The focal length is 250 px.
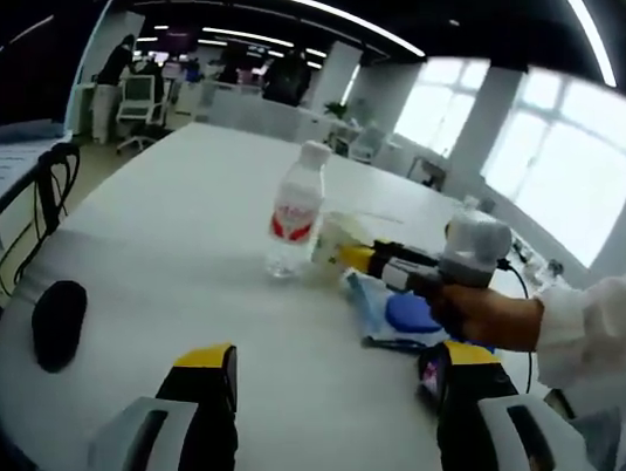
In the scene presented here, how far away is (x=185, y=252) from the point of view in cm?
30.7

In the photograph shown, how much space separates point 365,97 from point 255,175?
5.709 m

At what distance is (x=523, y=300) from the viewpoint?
205mm

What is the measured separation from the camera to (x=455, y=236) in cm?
23.1

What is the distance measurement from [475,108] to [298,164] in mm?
3477

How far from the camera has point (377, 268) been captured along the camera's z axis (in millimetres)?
273

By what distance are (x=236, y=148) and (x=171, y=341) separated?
0.696 metres

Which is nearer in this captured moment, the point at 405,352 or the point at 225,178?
the point at 405,352

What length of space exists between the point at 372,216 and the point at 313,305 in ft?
1.255

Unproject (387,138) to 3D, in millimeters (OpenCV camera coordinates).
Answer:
(1086, -1432, 3359)

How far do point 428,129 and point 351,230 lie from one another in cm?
392.0

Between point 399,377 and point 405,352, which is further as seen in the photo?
point 405,352

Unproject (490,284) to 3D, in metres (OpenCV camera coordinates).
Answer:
(0.478, 0.130, 0.537)

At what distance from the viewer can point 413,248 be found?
0.319m

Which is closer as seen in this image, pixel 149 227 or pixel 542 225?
pixel 149 227

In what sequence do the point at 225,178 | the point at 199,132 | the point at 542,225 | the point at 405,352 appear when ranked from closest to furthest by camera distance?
the point at 405,352 → the point at 225,178 → the point at 199,132 → the point at 542,225

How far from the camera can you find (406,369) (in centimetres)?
25.4

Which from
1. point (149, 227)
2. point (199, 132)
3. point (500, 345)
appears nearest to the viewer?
point (500, 345)

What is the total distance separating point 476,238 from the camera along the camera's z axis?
0.212m

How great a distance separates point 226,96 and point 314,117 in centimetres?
224.4

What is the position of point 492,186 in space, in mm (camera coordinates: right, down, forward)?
(2054, -580, 2293)

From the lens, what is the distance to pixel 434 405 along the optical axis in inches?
8.37

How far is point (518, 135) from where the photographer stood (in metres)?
1.905
